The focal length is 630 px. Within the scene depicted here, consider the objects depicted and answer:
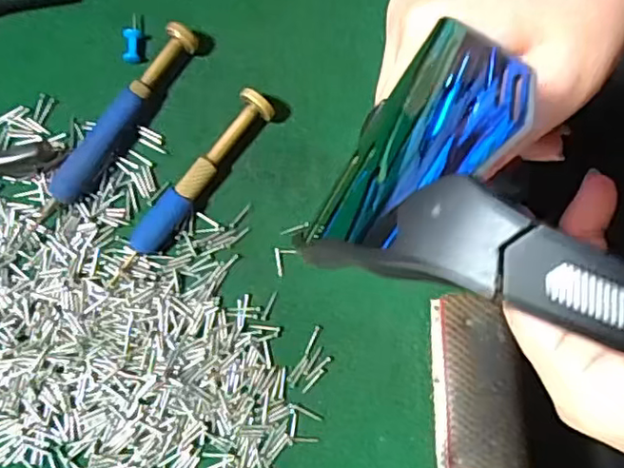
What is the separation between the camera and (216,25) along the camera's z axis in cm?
27.5

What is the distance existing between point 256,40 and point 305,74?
1.05 inches

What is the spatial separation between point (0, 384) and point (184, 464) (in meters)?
0.08

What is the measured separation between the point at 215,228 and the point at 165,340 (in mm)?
48

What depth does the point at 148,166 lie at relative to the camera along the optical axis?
0.858ft

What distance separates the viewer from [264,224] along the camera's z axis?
257 mm

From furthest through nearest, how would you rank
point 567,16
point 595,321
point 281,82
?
point 281,82 → point 595,321 → point 567,16

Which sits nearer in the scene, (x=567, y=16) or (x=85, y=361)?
(x=567, y=16)

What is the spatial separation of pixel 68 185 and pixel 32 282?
0.136ft

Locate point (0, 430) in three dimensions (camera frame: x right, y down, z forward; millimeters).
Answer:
(-119, 75, 239)

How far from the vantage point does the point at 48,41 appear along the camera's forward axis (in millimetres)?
274

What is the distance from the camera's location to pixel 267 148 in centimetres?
26.4

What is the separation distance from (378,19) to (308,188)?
83 millimetres

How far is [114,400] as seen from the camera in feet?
0.79

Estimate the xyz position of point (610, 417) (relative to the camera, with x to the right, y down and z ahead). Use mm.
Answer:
(92, 56, 194)

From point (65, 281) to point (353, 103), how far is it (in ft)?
0.46

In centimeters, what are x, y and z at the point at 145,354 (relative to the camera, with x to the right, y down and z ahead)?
(-6.5, 4.7, 24.5)

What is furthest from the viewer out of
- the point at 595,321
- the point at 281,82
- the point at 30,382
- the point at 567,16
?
the point at 281,82

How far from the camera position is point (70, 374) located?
9.51 inches

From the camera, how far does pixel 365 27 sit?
10.88 inches

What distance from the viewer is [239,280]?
0.25 meters

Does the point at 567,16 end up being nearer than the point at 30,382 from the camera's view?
Yes
